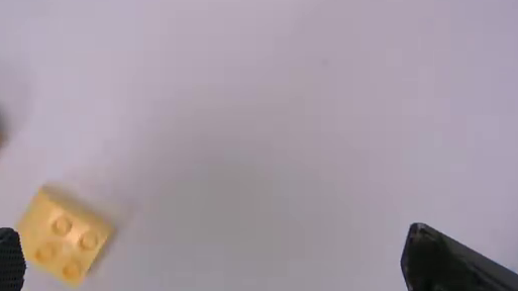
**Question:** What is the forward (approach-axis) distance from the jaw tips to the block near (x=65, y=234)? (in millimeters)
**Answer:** 83 millimeters

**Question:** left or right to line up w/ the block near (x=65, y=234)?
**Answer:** Left

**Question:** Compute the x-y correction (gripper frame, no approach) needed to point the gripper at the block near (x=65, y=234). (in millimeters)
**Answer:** Left 75 millimeters / down 77 millimeters

